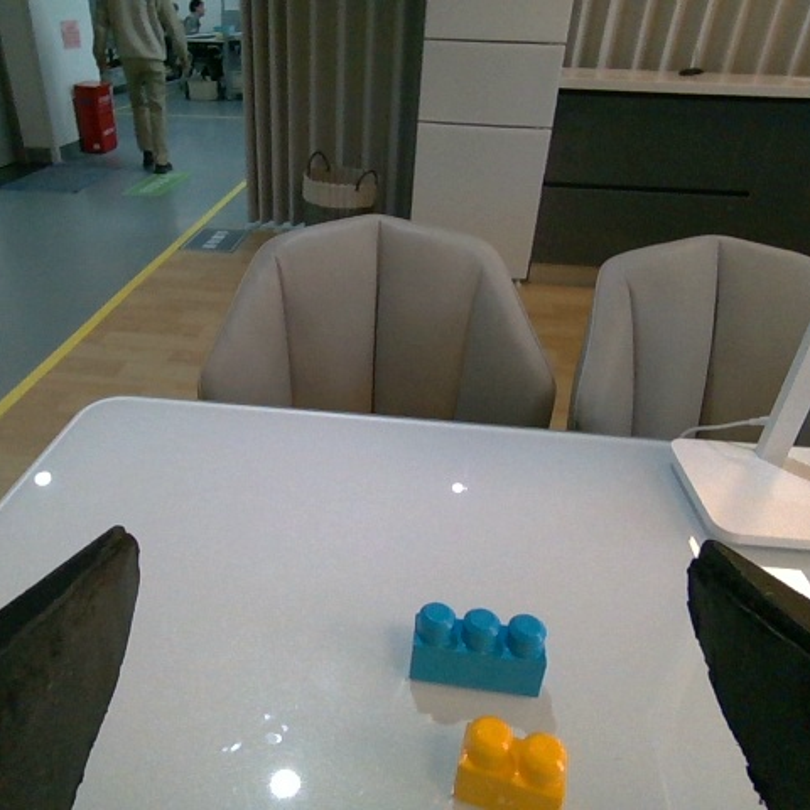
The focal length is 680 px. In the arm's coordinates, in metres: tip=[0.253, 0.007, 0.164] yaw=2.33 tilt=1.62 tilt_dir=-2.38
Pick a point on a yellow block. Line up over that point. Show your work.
Yellow block: pixel (513, 765)
Where the gripper would land: below the image
Error right in the image ~ 0.097 m
Error up in the image ~ 0.176 m
Image right, in the arm's axes = (cos(yaw), sin(yaw)) = (cos(2.33), sin(2.33)) = (-0.688, 0.725)
Image up, in the arm's axes = (-sin(yaw), cos(yaw)) = (-0.725, -0.688)
Move = error right * image right + error up * image up = 0.097 * (-0.688, 0.725) + 0.176 * (-0.725, -0.688) = (-0.194, -0.051) m
Target = tip + move = (0.253, 0.007) + (-0.194, -0.051) = (0.059, -0.044) m
Length of the move = sqrt((-0.194)**2 + (-0.051)**2) = 0.201 m
Lined up already (within 0.02 m)? 0.201 >= 0.02, so no
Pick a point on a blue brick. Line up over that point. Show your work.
Blue brick: pixel (480, 648)
Where the gripper would land: below the image
Error right in the image ~ 0.091 m
Error up in the image ~ 0.264 m
Image right, in the arm's axes = (cos(yaw), sin(yaw)) = (cos(2.33), sin(2.33)) = (-0.688, 0.725)
Image up, in the arm's axes = (-sin(yaw), cos(yaw)) = (-0.725, -0.688)
Move = error right * image right + error up * image up = 0.091 * (-0.688, 0.725) + 0.264 * (-0.725, -0.688) = (-0.254, -0.116) m
Target = tip + move = (0.253, 0.007) + (-0.254, -0.116) = (-0.001, -0.109) m
Length of the move = sqrt((-0.254)**2 + (-0.116)**2) = 0.279 m
Lined up already (within 0.02 m)? 0.279 >= 0.02, so no
